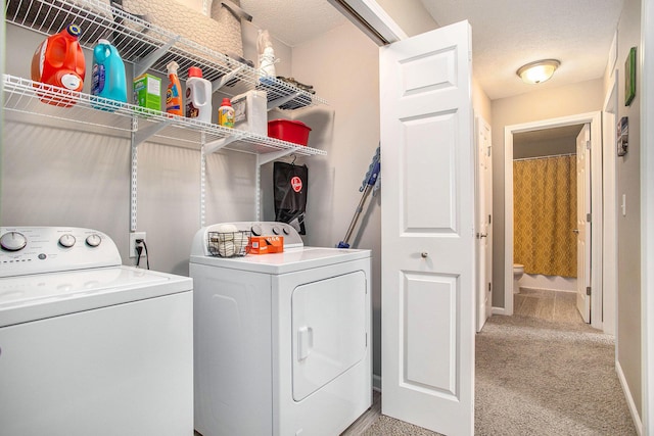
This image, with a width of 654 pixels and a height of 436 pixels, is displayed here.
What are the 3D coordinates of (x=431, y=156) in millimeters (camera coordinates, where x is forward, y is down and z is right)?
(1739, -311, 531)

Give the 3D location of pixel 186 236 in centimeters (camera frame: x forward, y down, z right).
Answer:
(189, 10, -78)

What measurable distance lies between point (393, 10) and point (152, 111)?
1.30 metres

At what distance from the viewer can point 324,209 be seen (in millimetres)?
2441

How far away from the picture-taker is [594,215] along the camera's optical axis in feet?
11.1

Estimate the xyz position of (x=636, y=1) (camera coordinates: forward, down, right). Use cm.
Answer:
(186, -118, 168)

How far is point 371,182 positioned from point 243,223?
0.78 metres

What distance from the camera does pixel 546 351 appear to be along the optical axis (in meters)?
2.76

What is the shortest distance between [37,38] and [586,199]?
4448 mm

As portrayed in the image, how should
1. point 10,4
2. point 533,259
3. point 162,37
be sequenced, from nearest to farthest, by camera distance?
1. point 10,4
2. point 162,37
3. point 533,259

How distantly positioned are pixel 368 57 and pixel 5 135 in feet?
6.30

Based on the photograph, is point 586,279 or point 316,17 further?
point 586,279

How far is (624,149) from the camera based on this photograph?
201 cm

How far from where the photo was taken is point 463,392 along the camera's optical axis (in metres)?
1.64

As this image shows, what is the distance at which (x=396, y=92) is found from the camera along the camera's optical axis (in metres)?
1.84

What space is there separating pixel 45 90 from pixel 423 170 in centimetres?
158

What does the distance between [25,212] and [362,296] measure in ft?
5.00

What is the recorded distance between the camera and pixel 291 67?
2633 mm

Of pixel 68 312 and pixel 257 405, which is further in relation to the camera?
pixel 257 405

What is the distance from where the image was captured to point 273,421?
136cm

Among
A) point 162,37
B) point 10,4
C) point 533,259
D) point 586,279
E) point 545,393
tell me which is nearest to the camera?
point 10,4

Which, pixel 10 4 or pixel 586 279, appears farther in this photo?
pixel 586 279

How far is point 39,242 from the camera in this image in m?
1.23
